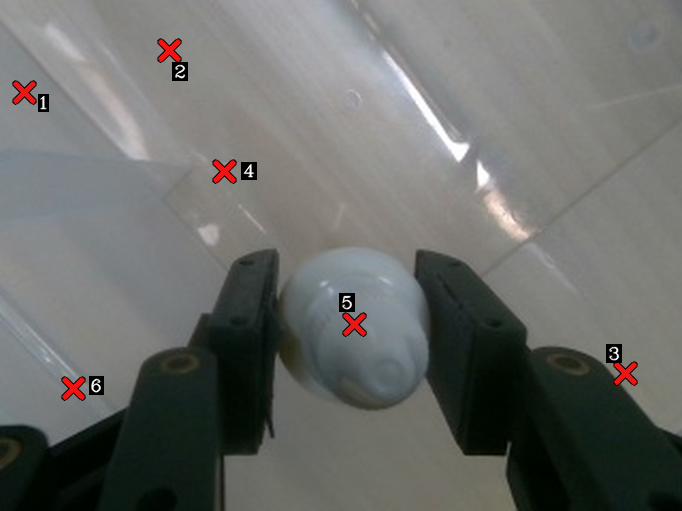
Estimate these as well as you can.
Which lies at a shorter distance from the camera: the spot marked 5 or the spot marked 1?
The spot marked 5 is closer.

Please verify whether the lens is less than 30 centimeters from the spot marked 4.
Yep.

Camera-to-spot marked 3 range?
17.2 centimeters, roughly.

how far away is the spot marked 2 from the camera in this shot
It's roughly 14.7 centimeters from the lens.

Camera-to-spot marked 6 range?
Depth: 16.8 centimeters.

